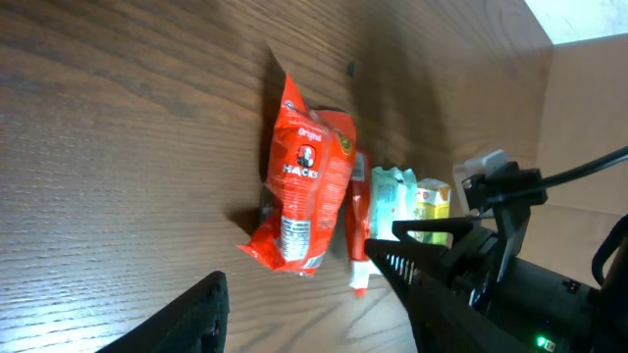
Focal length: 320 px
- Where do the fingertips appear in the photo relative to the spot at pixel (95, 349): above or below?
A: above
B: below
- A
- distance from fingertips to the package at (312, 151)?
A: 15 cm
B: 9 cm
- A
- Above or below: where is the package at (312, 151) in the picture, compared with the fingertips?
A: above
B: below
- A
